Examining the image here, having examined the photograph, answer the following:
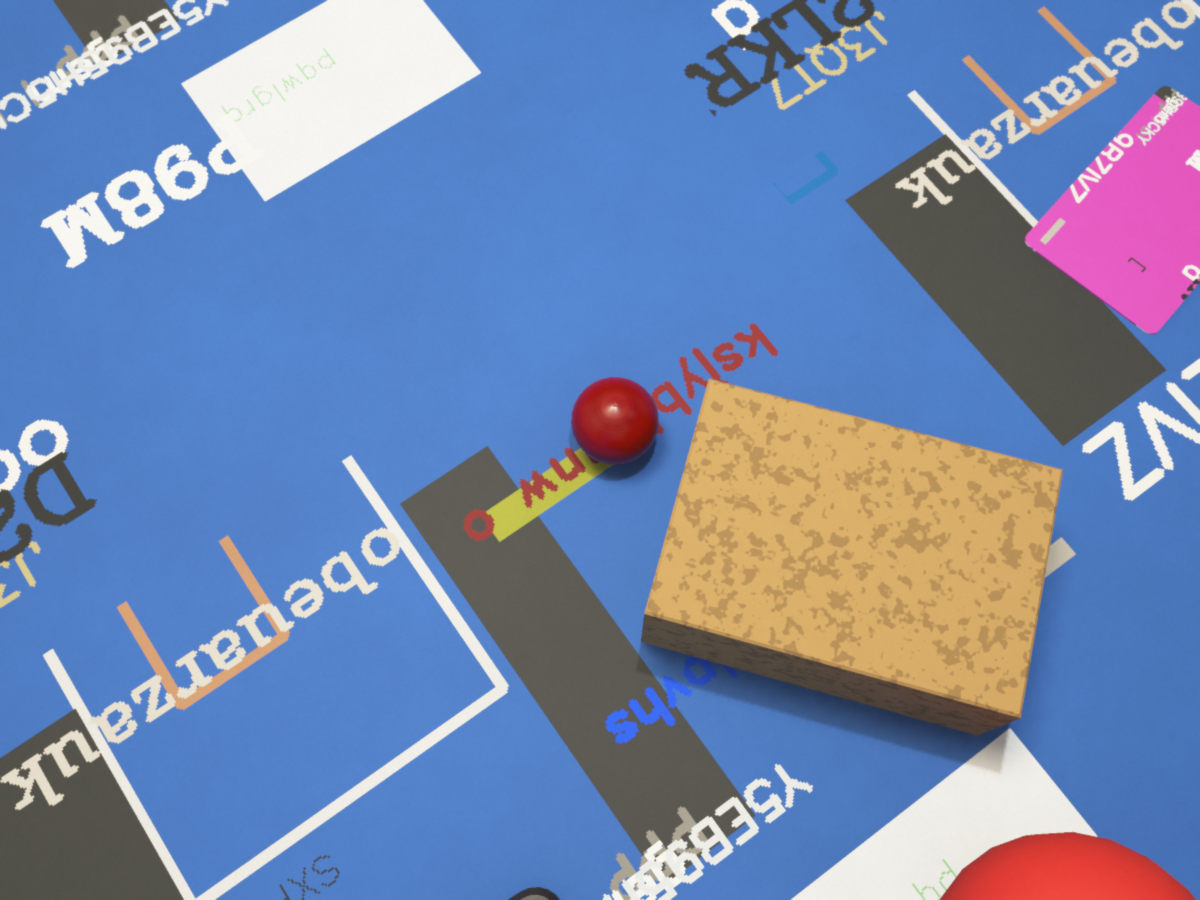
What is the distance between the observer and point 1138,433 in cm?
40.8

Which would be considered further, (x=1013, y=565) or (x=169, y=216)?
(x=169, y=216)

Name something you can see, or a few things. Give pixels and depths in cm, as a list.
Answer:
- ball (614, 420): 38.2 cm
- card (1134, 216): 43.3 cm

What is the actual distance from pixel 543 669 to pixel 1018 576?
14.2 cm

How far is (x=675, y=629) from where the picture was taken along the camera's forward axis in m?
0.354

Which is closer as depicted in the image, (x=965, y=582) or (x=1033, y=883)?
(x=1033, y=883)

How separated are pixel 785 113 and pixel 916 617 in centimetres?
19.8

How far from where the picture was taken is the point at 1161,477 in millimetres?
403

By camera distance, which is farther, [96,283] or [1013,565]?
[96,283]

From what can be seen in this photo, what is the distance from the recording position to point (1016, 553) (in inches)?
13.80

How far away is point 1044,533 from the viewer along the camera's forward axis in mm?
352

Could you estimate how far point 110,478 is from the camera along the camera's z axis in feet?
1.331

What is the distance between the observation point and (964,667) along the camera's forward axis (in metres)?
0.340

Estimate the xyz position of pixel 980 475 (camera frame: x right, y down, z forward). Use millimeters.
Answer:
(109, 7, 358)

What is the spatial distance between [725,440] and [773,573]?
41 mm

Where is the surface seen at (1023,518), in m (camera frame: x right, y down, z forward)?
(0.120, 0.019, 0.354)

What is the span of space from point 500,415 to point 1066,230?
0.672 feet

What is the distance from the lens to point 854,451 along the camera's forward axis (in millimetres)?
361
